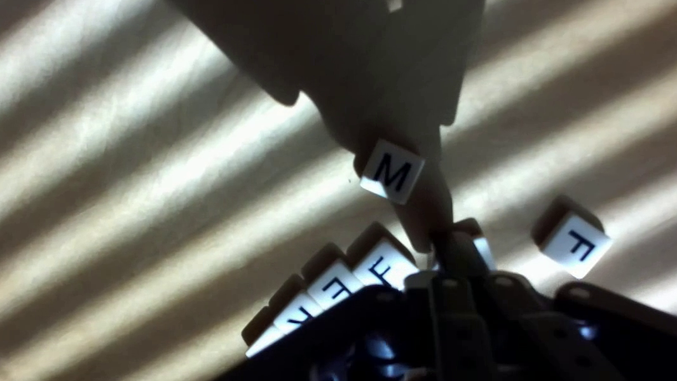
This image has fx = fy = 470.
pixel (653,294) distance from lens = 165 mm
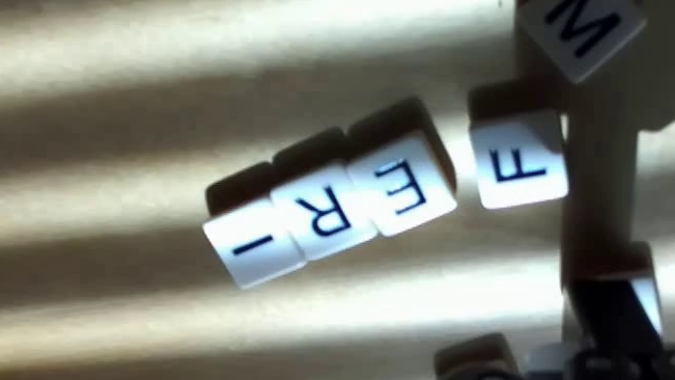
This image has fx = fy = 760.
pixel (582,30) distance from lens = 143 mm
